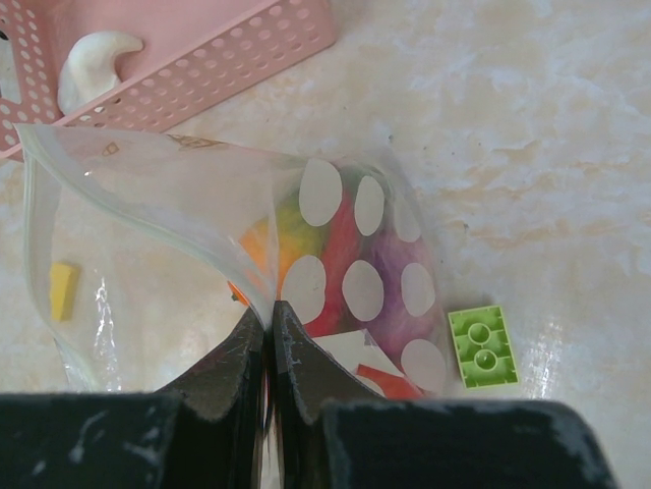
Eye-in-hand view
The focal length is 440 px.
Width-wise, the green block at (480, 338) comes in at three centimetres.
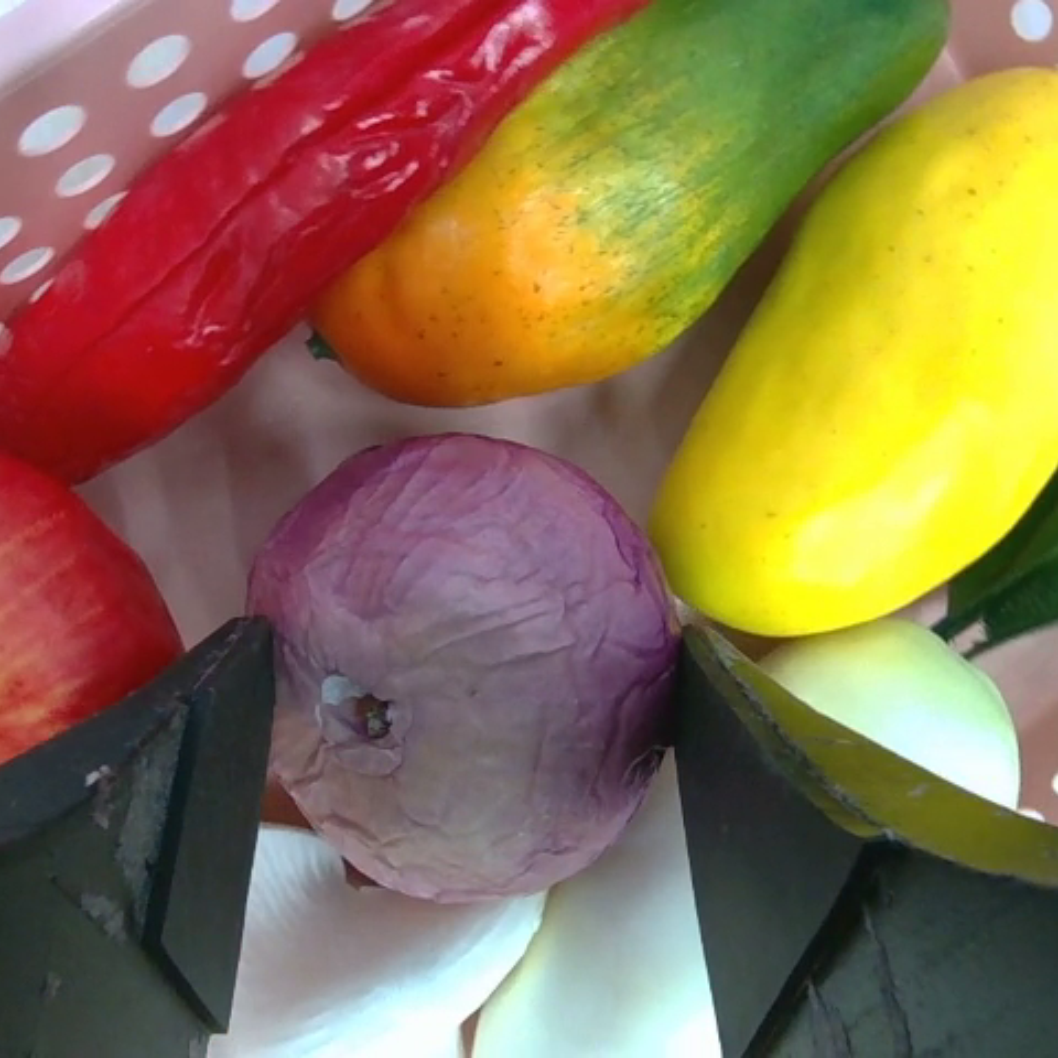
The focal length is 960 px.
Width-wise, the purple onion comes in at six centimetres.
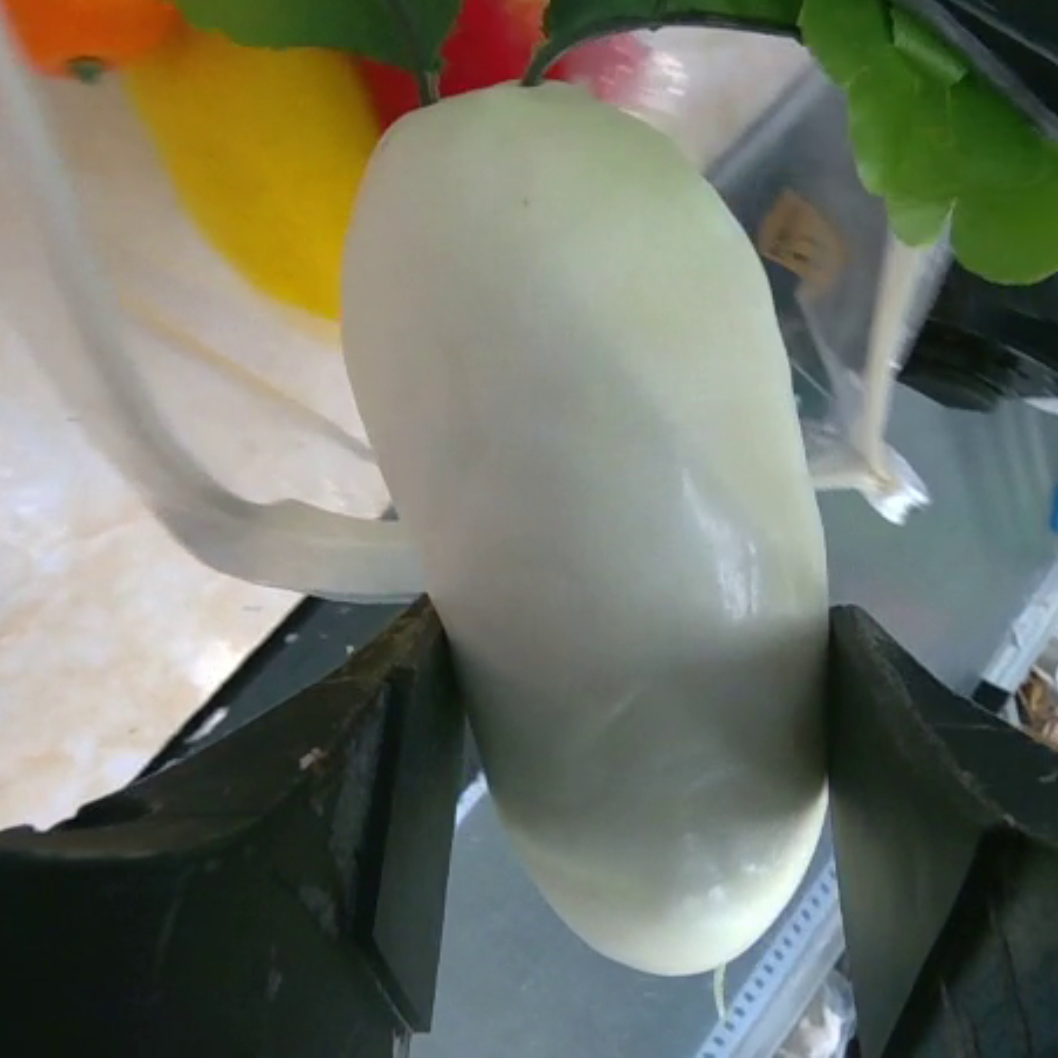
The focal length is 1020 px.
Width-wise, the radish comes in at five centimetres.
